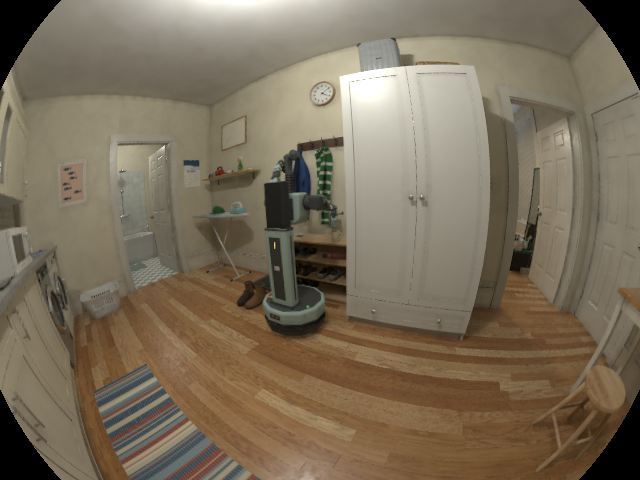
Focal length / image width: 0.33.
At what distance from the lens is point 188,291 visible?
90.14 inches

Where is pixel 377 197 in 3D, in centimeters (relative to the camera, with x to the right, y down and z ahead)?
(39.0, -28.8, 138.8)

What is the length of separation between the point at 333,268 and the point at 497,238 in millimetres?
1702

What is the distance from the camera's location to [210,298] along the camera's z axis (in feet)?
7.059

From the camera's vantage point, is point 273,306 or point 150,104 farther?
point 150,104

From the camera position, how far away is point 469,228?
44.35 inches

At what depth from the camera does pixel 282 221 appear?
141.0 cm

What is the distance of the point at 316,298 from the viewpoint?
5.545 ft

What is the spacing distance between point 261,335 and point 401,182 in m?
1.556

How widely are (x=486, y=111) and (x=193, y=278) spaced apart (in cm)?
403.3

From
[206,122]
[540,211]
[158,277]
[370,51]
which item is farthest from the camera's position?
[206,122]

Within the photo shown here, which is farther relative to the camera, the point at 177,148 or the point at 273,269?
the point at 177,148

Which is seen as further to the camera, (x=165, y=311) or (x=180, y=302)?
(x=180, y=302)

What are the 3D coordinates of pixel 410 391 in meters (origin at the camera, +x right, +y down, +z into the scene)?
(0.528, 0.884, 0.944)

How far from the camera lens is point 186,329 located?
5.074 ft

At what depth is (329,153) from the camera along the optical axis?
80.06 inches

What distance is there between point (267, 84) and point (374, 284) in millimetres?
2737

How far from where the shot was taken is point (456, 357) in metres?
1.120

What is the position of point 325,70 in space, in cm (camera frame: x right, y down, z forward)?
(6.2, -190.3, 186.2)

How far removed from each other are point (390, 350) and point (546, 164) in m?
2.909

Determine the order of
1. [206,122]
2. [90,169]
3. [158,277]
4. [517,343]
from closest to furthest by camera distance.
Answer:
[517,343]
[90,169]
[158,277]
[206,122]

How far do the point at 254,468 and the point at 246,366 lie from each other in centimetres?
74.4

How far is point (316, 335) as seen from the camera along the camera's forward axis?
1.573 meters
